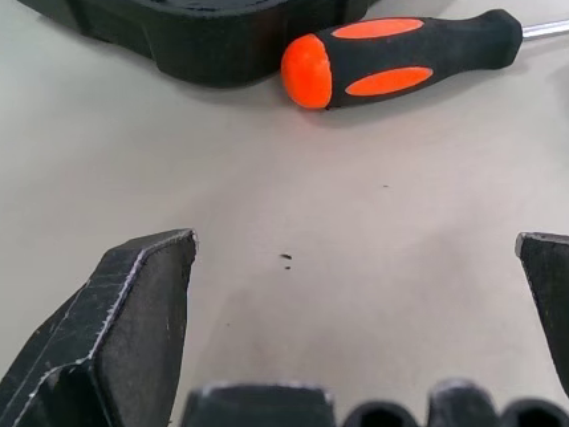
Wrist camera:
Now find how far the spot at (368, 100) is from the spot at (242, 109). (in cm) Roughly 4 centimeters.
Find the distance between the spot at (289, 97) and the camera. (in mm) Roughly 174 millimeters.
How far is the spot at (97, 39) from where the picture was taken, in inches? Roughly 8 inches.
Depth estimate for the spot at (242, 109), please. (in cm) Roughly 17 centimeters.
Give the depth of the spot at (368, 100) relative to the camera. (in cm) Roughly 17 centimeters.
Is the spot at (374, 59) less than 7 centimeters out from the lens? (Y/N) N.
